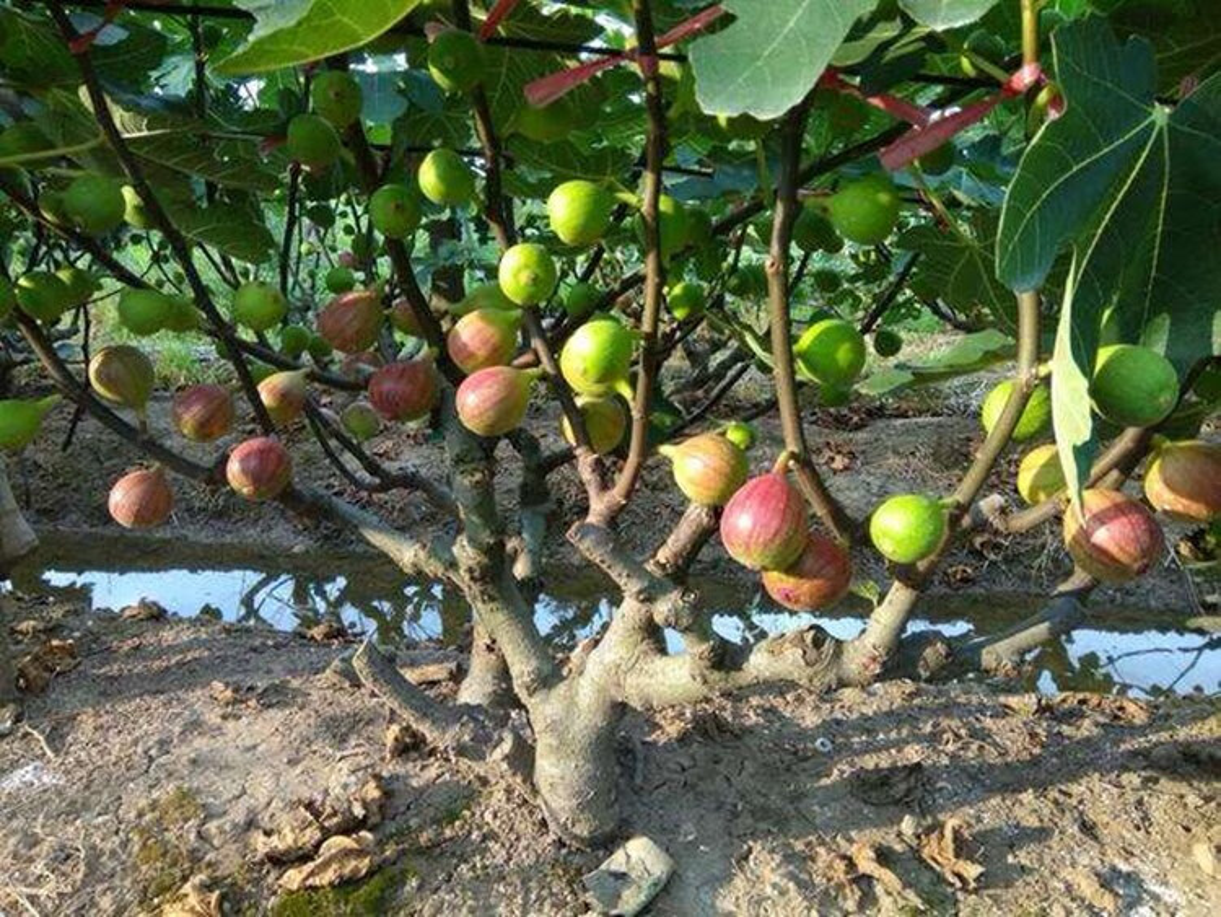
Q: Nearer to camera: the ripe red fig at <1112, 536>, or the tree trunk at <577, 761>?
A: The ripe red fig
Q: Give your best guess for how wide the tree trunk at <577, 761> is. (Unit: mm) No need to be exact.
A: 48 millimeters
Q: need width of the ripe red fig at <1112, 536>
(Unit: mm) No need to be exact.
A: 46 millimeters
